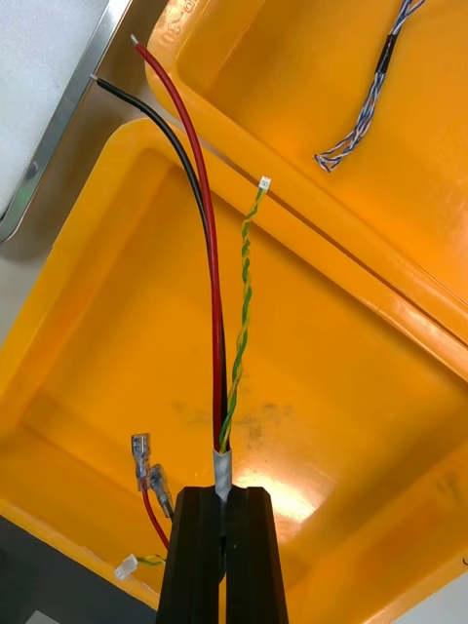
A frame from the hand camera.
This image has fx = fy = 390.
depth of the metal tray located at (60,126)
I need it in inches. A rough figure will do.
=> 9 in.
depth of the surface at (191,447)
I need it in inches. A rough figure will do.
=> 13 in.
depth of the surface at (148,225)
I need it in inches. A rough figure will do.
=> 11 in.
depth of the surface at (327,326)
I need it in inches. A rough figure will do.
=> 11 in.
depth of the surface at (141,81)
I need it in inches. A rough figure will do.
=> 10 in.
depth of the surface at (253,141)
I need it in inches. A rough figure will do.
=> 7 in.
